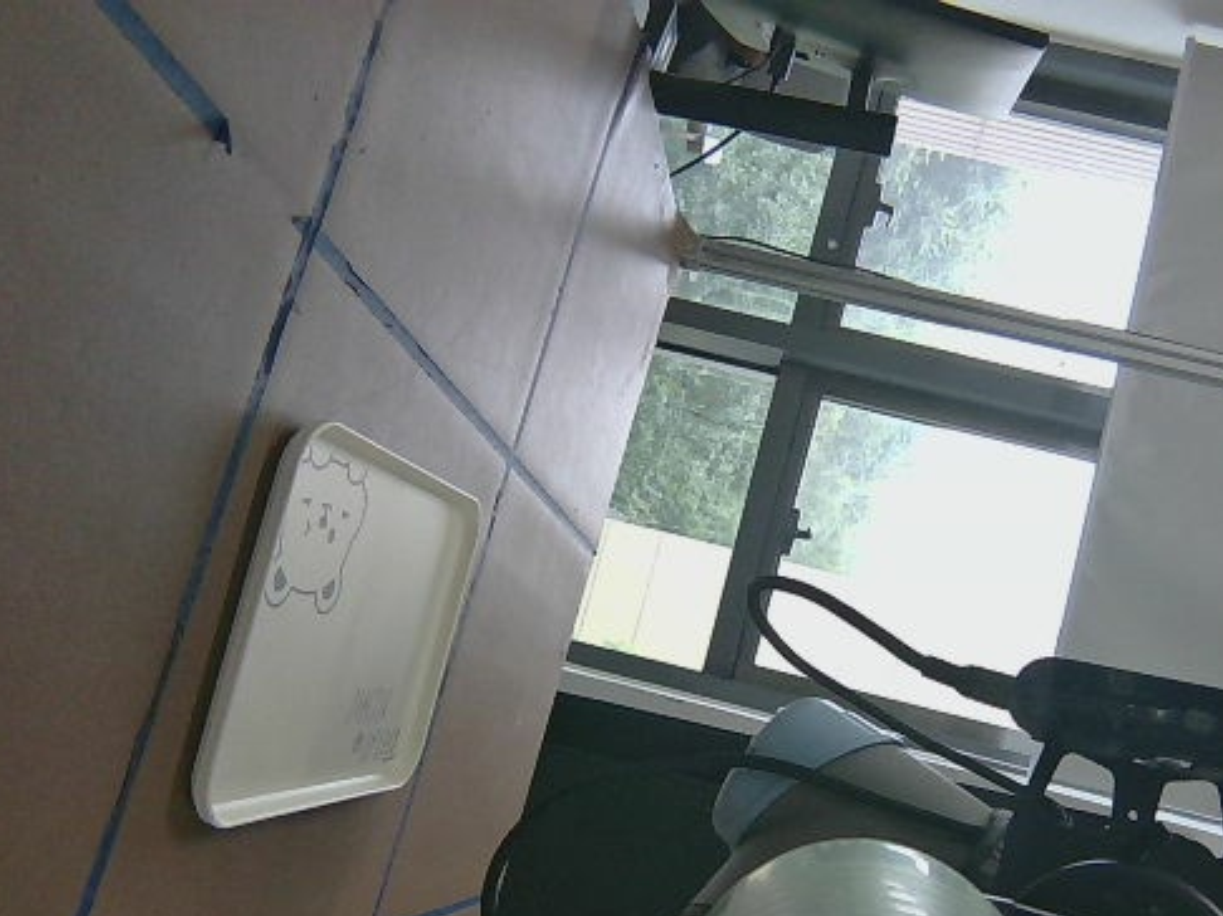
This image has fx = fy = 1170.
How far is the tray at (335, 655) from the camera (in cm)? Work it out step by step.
Actual size ≈ 22.3 cm
Edge pixels: (293, 812), (391, 453)
Apparent size = √((391 − 293)² + (812 − 453)²) = 372 px
Depth = focal length × actual size ÷ apparent size = 1170 × 22.3 ÷ 372 = 70.1 cm
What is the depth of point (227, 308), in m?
0.522
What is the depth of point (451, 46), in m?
0.681
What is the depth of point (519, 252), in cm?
87.6
